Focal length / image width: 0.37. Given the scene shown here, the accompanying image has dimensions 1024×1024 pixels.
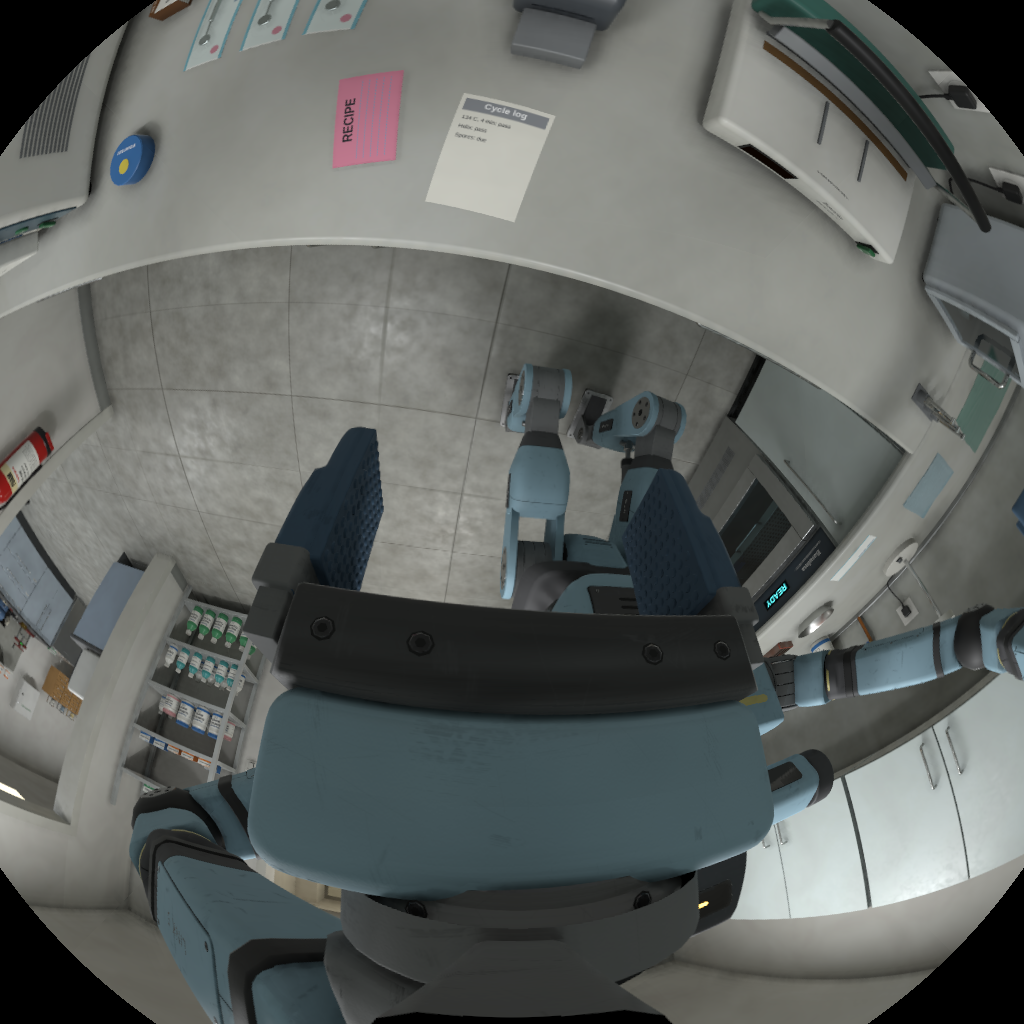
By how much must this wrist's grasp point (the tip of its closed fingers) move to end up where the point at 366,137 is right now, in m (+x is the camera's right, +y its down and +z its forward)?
(-0.163, -0.408, 0.114)

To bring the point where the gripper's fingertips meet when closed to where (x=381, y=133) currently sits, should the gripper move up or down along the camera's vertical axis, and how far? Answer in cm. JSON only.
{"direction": "up", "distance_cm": 41.0}

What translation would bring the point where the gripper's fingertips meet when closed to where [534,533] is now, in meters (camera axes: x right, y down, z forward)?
(0.115, 0.119, 1.795)

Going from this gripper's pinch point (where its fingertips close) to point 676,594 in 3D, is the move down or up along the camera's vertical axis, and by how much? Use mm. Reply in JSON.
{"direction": "down", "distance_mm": 33}

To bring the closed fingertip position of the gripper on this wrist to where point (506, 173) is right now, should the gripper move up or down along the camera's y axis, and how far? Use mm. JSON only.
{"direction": "up", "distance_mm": 364}

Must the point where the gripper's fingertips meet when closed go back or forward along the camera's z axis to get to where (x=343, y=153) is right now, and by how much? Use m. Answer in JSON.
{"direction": "forward", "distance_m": 0.123}

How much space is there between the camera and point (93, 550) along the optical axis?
1.900 m

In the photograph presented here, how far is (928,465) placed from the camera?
58.0 cm

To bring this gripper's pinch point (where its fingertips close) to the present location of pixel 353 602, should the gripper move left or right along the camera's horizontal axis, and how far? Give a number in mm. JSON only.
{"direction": "left", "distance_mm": 30}

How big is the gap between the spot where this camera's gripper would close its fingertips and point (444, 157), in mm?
415

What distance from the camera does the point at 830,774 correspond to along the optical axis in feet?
0.922

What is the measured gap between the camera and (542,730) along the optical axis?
53 mm

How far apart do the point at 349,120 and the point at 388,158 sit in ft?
0.256

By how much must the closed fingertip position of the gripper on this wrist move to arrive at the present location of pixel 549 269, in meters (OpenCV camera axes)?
(0.043, -0.278, 0.248)

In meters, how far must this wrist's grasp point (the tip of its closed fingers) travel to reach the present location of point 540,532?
1.802

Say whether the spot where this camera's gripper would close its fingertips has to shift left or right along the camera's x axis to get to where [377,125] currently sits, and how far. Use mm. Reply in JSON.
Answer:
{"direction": "left", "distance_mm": 150}

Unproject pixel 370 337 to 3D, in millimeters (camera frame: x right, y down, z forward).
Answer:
(-524, -647, 1223)

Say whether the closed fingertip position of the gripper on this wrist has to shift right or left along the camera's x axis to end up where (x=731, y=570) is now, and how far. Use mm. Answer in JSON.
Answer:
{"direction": "right", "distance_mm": 61}

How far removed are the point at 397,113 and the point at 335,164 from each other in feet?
0.301

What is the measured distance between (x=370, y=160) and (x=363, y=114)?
2.61 inches
